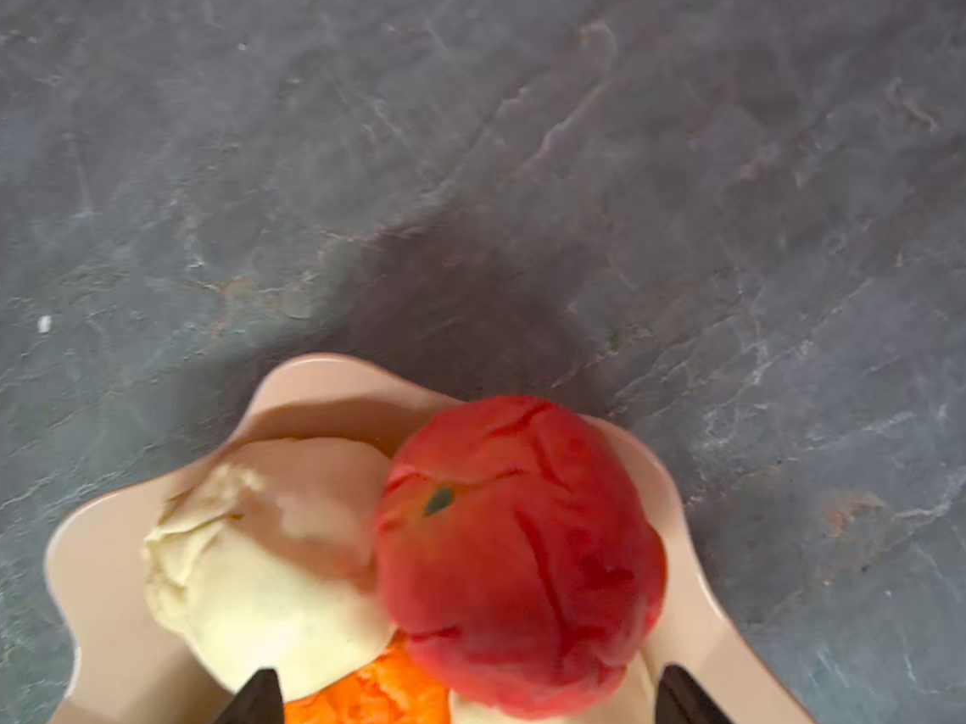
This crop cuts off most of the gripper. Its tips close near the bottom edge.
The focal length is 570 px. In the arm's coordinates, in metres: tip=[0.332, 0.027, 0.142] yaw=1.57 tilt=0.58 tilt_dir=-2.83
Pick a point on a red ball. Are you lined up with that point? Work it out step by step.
Red ball: at (518, 558)
Spot straight below the gripper: (469, 667)
Offset right in the image ≈ 0.010 m
Offset up in the image ≈ 0.020 m
Image right, in the arm's axes = (cos(yaw), sin(yaw)) = (cos(1.57), sin(1.57)) = (0.001, 1.000)
Image up, in the arm's axes = (-sin(yaw), cos(yaw)) = (-1.000, 0.001)
Move = offset right × image right + offset up × image up = 0.010 × (0.001, 1.000) + 0.020 × (-1.000, 0.001) = (-0.020, 0.010) m
New position = tip + move = (0.332, 0.027) + (-0.020, 0.010) = (0.312, 0.037) m
Length of the move = √((-0.020)² + 0.010²) = 0.022 m
Lined up (within 0.02 m)? 0.022 ≥ 0.02, so no
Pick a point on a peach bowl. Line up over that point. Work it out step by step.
Peach bowl: at (97, 681)
Spot straight below the gripper: (469, 667)
Offset right in the image ≈ -0.144 m
Offset up in the image ≈ -0.038 m
Image right, in the arm's axes = (cos(yaw), sin(yaw)) = (cos(1.57), sin(1.57)) = (0.001, 1.000)
Image up, in the arm's axes = (-sin(yaw), cos(yaw)) = (-1.000, 0.001)
Move = offset right × image right + offset up × image up = -0.144 × (0.001, 1.000) + (-0.038) × (-1.000, 0.001) = (0.038, -0.144) m
New position = tip + move = (0.332, 0.027) + (0.038, -0.144) = (0.370, -0.117) m
Length of the move = √(0.038² + (-0.144)²) = 0.149 m
Lined up to begin with (within 0.02 m)? 0.149 ≥ 0.02, so no
